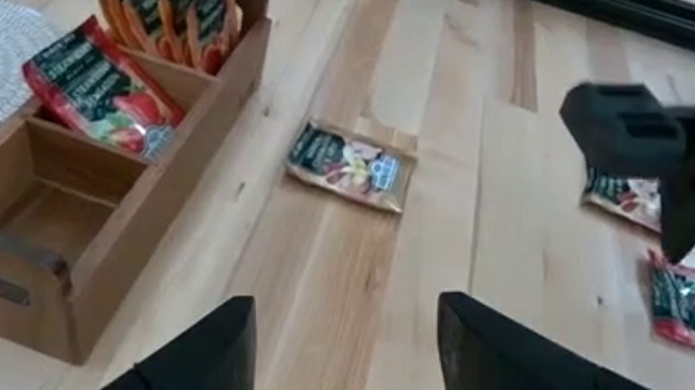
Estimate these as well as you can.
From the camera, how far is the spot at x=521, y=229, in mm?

378 mm.

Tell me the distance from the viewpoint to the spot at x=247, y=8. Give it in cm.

37.1 cm.

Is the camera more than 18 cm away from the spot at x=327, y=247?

Yes.

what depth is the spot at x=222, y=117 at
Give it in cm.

34.7 cm.

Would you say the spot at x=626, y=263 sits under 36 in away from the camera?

Yes.

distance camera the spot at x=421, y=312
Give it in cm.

30.8 cm.

